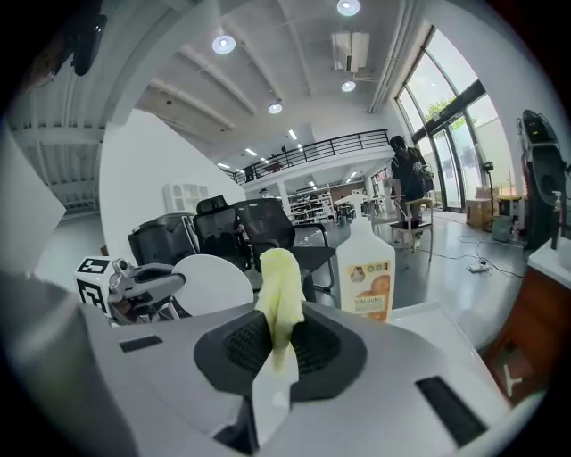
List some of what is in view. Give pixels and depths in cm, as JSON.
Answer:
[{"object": "limp cloth", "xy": [280, 286], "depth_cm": 9.4}]

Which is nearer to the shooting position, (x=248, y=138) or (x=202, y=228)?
(x=202, y=228)

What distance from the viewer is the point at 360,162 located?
4838mm

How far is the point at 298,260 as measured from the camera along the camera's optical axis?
944 millimetres

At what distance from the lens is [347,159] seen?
4880 millimetres

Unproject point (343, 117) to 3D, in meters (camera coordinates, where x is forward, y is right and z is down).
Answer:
(4.412, 2.453, -4.908)

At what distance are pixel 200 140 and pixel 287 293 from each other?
762.1 centimetres

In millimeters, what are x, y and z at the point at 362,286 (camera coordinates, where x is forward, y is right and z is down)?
(201, 131, 90)

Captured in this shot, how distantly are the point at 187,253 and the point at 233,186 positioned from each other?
3581 millimetres

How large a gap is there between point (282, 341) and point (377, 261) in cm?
18.5

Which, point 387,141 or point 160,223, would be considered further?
point 387,141

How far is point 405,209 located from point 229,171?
7060 mm

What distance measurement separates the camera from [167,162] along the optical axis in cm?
199.3

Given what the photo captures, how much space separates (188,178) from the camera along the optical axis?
2.476m

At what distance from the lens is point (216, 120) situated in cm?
437.0

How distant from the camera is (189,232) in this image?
1258 millimetres

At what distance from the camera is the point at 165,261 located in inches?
38.53

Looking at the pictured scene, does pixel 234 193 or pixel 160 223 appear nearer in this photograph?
pixel 160 223
